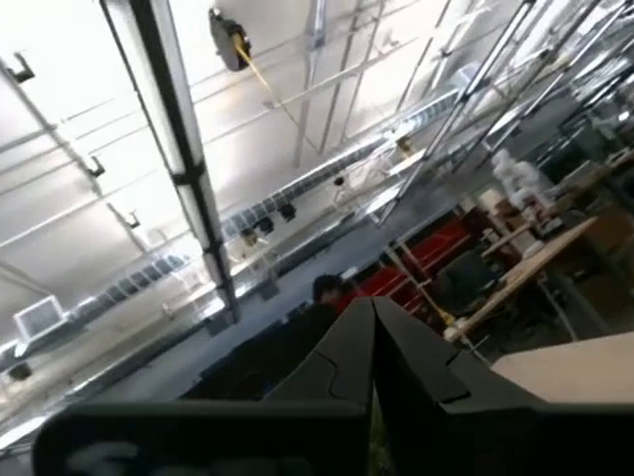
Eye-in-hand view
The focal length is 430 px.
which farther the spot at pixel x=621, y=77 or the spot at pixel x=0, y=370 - the spot at pixel x=621, y=77
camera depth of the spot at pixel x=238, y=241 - 16.2 feet
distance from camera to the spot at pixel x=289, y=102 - 11.7 feet
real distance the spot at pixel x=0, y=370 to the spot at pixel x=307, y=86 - 12.2 feet
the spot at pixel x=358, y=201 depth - 18.0 feet
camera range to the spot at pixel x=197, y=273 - 15.2 feet
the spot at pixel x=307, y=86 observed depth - 11.9 feet
